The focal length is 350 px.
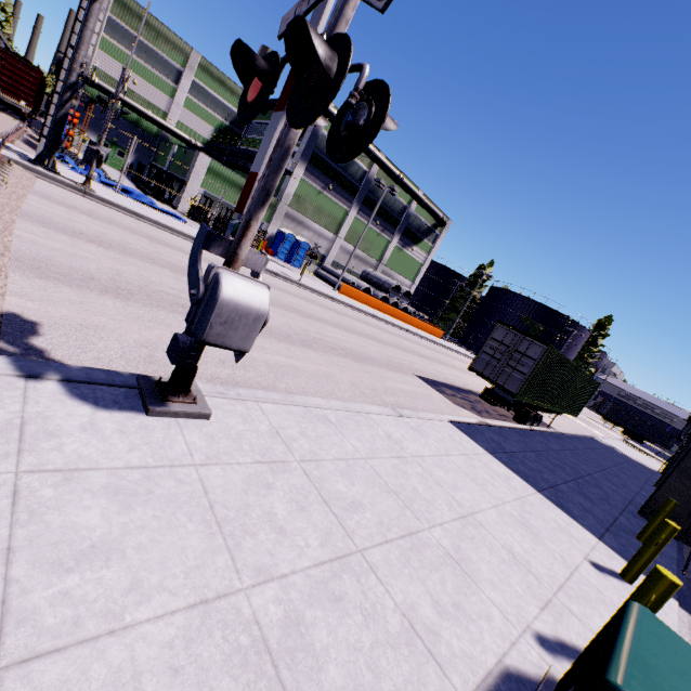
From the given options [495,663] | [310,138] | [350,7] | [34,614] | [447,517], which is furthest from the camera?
[310,138]

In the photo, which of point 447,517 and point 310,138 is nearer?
point 447,517

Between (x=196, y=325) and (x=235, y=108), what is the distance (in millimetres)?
49252

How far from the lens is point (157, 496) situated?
2770 millimetres

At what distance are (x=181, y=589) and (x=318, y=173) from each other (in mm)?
37626

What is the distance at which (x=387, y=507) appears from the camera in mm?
4204

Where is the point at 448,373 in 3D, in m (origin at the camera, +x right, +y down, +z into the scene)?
(6.11, 1.63, 20.47)

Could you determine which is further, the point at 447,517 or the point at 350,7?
the point at 447,517

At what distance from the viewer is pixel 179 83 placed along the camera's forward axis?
3762 cm

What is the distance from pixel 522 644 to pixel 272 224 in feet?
116

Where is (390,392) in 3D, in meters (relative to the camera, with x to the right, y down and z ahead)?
(1.31, 1.37, 10.13)

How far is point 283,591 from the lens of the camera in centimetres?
256

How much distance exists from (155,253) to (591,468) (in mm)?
17742

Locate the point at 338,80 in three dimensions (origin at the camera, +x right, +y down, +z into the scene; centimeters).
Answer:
(-5, -196, 257)

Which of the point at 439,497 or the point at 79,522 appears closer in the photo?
the point at 79,522

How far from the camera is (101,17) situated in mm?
32242

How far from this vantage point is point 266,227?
3425cm

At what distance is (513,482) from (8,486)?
7.94 metres

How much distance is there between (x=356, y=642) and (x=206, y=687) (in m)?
1.08

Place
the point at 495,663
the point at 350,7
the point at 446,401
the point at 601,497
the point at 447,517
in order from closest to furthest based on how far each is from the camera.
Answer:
1. the point at 495,663
2. the point at 350,7
3. the point at 447,517
4. the point at 601,497
5. the point at 446,401

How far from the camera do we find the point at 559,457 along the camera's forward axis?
40.0ft

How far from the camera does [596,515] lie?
8.11 meters

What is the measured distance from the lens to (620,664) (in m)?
1.98
